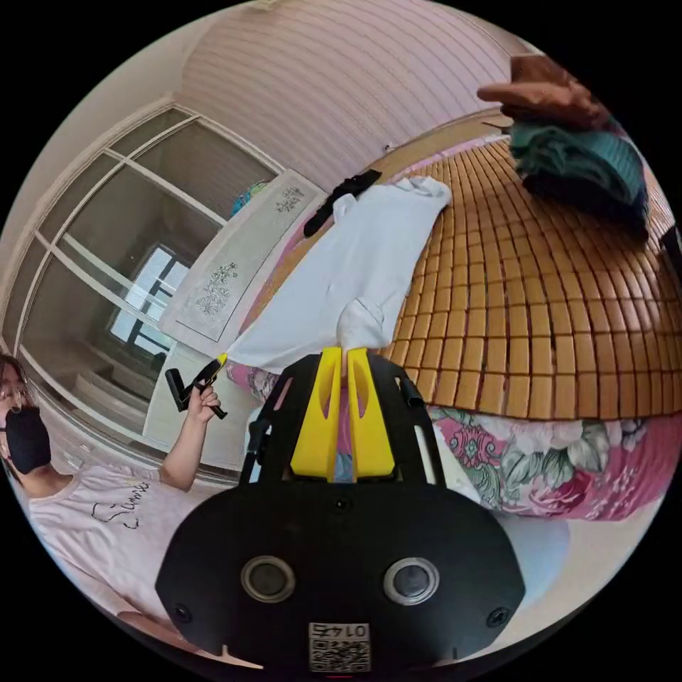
depth check: pixel column 181, row 310 beyond pixel column 425, row 286? Answer yes or no. yes
What distance is pixel column 298, row 228 from the camera at in centimetres? Reply in plain English. Somewhere near 157.7 cm.
As seen in the photo, which lies farther from the camera: pixel column 513, row 332 or pixel column 186, row 338? Reply in plain English. pixel column 186, row 338
How far does pixel column 518, row 310 lie from the point of view of this shot in centimetres? Reply in plain English. I'd estimate 18.2 cm.
